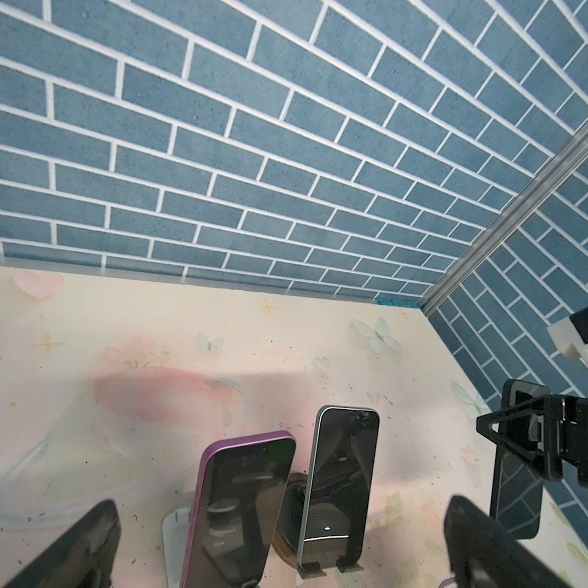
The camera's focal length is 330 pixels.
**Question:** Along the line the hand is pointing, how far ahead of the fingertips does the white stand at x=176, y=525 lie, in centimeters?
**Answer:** 13.6 centimeters

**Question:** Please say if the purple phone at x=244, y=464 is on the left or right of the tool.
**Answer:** left

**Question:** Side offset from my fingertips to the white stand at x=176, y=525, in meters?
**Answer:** 0.101 meters to the left

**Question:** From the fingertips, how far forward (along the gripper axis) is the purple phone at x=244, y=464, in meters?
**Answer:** 0.093 meters

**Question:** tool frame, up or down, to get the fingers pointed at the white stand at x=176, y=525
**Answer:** down

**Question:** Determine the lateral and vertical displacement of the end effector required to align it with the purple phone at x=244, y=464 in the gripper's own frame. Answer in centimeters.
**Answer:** 2.5 centimeters to the left; 9.6 centimeters down

